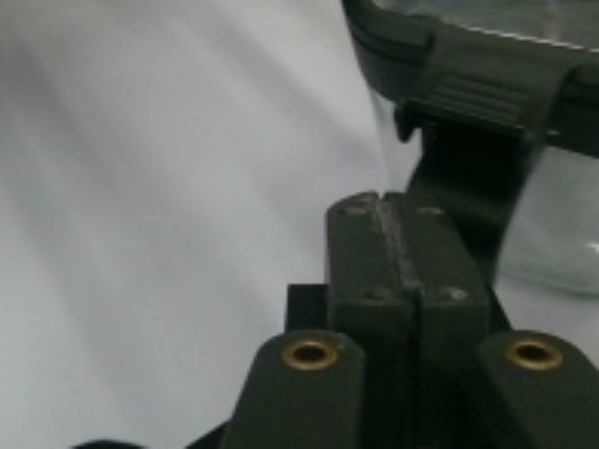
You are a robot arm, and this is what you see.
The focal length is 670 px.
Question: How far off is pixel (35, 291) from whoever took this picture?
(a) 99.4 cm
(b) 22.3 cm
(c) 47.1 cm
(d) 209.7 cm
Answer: (b) 22.3 cm

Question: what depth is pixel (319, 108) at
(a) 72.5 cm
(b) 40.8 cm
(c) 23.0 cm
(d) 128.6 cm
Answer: (c) 23.0 cm

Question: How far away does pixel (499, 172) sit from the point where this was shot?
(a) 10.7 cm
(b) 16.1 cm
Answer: (a) 10.7 cm

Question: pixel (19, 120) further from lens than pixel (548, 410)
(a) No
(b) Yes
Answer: (b) Yes

